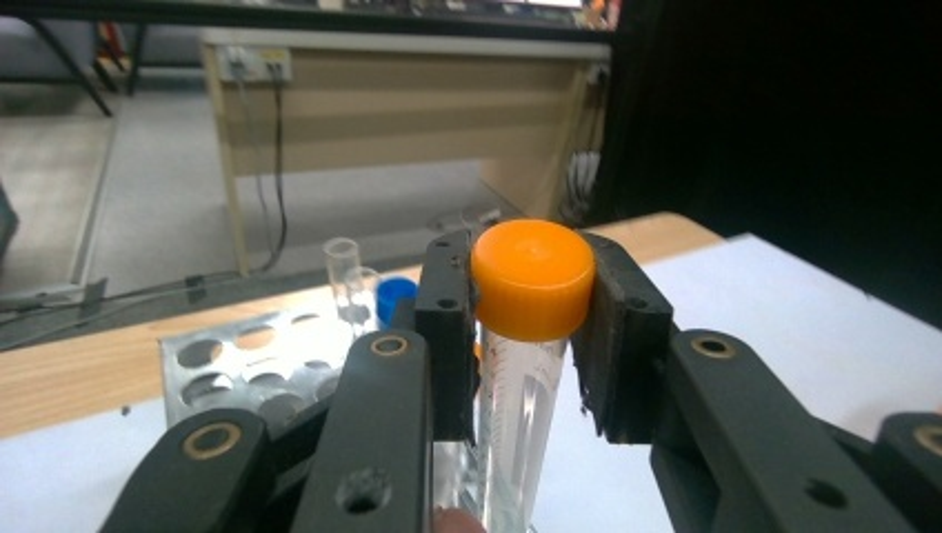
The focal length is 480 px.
Q: Let's figure out how wide the orange cap is. Report lengths in cm.
A: 2.2 cm
Q: In this picture, how far from the camera is the orange cap?
a. 4.4 cm
b. 9.5 cm
A: b
